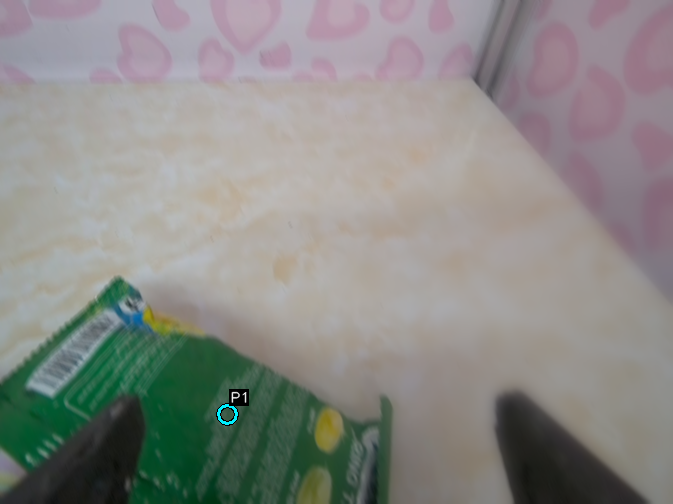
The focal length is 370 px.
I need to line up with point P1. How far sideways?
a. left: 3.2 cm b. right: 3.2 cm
a
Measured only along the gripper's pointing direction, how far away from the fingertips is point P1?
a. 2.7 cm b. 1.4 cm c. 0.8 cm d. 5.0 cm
a
